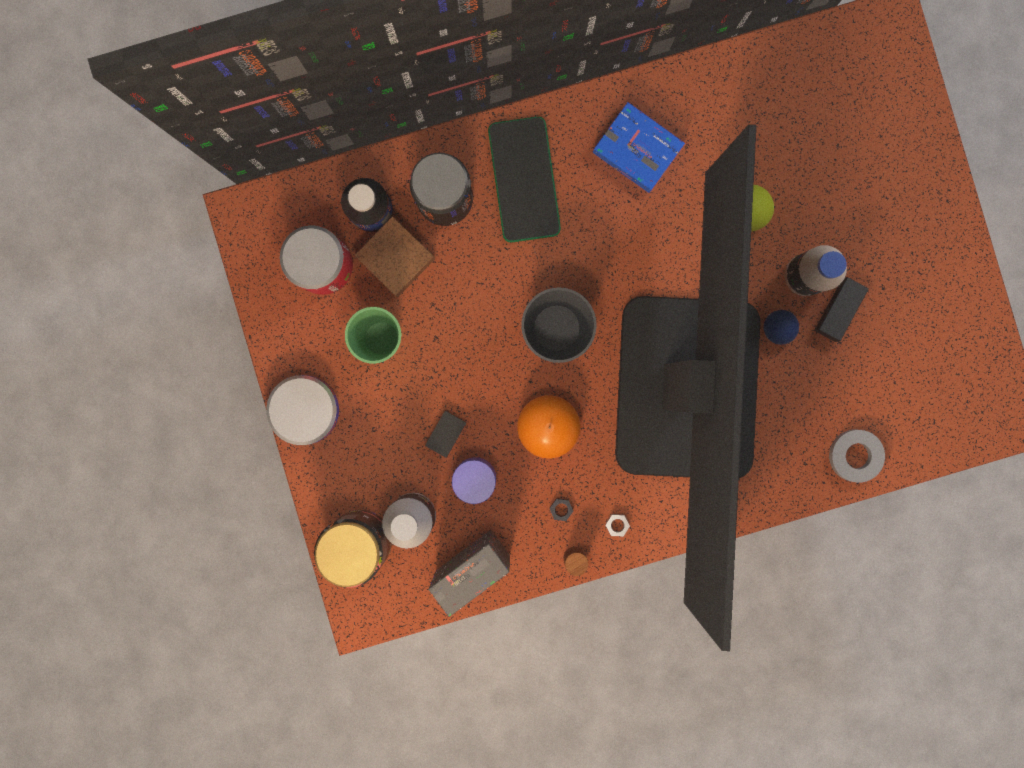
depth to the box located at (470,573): 1.62 m
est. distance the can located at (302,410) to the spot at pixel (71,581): 1.01 m
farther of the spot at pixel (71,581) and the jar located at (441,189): the spot at pixel (71,581)
